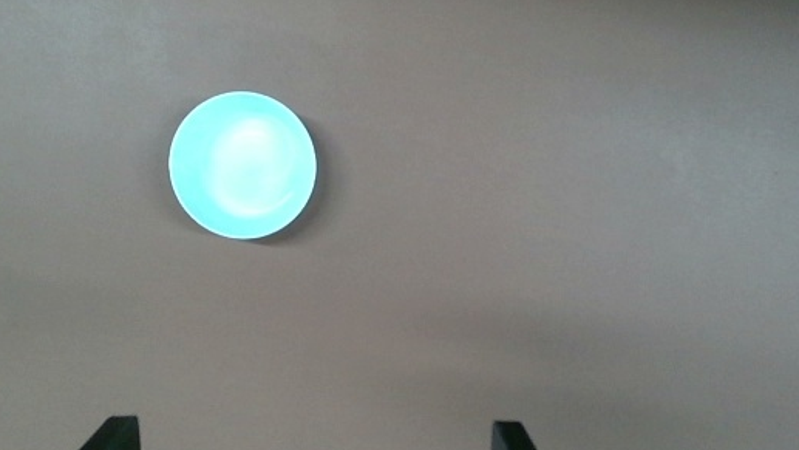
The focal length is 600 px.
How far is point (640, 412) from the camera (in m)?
0.559
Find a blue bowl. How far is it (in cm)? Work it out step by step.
Pixel: (241, 158)
Endpoints: (191, 113), (295, 217)
Apparent span = √((295 - 191)² + (217 - 113)²) = 147 px
Real span ≈ 12.3 cm
Distance from the camera = focal length · real span / apparent span = 600 · 12.3 / 147 = 50.2 cm
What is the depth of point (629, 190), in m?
0.540
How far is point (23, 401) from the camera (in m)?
0.547
